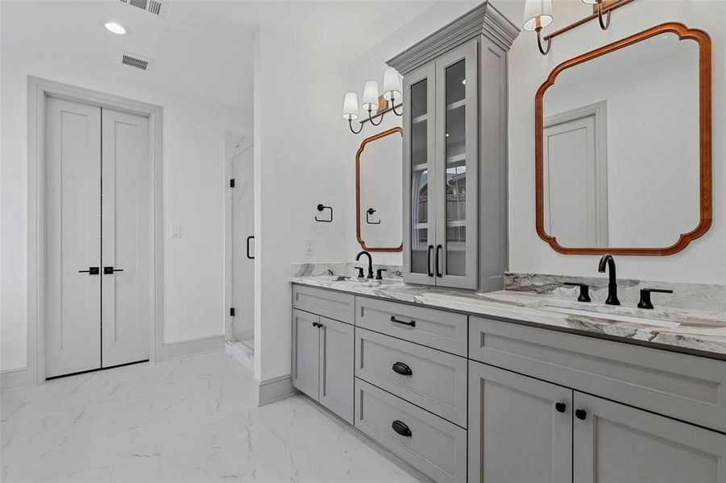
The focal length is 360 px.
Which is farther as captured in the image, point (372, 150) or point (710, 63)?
point (372, 150)

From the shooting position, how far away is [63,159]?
10.00 feet

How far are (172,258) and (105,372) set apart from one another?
3.69 feet

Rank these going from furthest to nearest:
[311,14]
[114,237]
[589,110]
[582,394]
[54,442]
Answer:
[114,237] > [311,14] > [54,442] > [589,110] > [582,394]

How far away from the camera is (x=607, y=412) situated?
42.0 inches

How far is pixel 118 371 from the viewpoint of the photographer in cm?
318

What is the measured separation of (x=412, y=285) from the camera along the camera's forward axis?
2104 millimetres

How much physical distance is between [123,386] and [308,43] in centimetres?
308

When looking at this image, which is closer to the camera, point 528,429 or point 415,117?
point 528,429

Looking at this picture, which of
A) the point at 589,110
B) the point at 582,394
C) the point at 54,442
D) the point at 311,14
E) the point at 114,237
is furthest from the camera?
the point at 114,237

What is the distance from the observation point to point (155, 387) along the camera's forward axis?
2.81 m

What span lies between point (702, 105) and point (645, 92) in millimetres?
202

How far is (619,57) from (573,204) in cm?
64

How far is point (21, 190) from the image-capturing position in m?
2.78

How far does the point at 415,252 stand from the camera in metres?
2.09

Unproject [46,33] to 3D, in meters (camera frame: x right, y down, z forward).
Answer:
(-2.30, -1.51, 2.58)

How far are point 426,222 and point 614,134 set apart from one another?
94cm

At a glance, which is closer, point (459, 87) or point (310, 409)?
point (459, 87)

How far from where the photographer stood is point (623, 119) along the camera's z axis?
4.91 feet

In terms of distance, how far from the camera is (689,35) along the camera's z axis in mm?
1347

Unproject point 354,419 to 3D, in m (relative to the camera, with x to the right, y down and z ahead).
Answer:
(-0.05, 1.02, 2.03)

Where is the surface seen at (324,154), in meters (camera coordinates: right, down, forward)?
(-0.31, -0.71, 2.90)

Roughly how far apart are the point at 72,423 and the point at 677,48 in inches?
145
